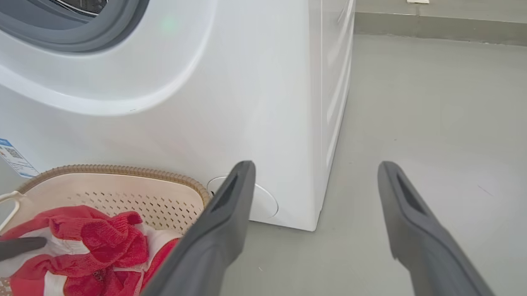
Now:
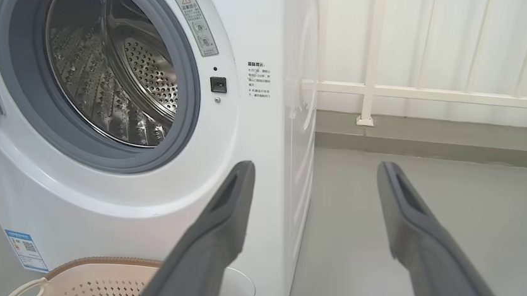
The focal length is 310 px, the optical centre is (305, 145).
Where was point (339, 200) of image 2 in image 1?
[383, 96]
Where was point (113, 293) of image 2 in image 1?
[110, 206]
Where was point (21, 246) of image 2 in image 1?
[6, 153]
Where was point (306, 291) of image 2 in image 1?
[342, 204]
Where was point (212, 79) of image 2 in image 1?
out of view
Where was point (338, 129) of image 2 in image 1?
[383, 9]
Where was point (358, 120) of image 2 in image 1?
out of view
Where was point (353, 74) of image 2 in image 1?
out of view
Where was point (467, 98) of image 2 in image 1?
out of view
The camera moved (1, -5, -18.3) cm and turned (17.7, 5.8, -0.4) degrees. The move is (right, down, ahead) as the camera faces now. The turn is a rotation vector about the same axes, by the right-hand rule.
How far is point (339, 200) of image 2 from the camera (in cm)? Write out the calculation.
Same point in image 1: (383, 96)
Lens distortion: small
Without the rotation = (383, 96) rotated by (-17.7, -5.8, 0.4) degrees = (350, 193)
Shift in x = 350 − 339 = 11 px
Pixels from centre = 350 − 305 = 45 px
Depth = (focal length × move right − pixels from centre × move ahead) ÷ shift = (310 × 1 − 45 × (-18.3)) ÷ 11 = (310 − (-823.5)) ÷ 11 = 1133.5 ÷ 11 = 103.0 cm
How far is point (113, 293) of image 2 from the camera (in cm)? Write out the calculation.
Same point in image 1: (110, 206)
Lens distortion: small
Without the rotation = (110, 206) rotated by (-17.7, -5.8, 0.4) degrees = (33, 324)
Shift in x = 33 − 113 = -80 px
Pixels from centre = 33 − 305 = -272 px
Depth = (focal length × move right − pixels from centre × move ahead) ÷ shift = (310 × 1 − (-272) × (-18.3)) ÷ (-80) = (310 − 4977.6) ÷ (-80) = -4667.6 ÷ (-80) = 58.3 cm
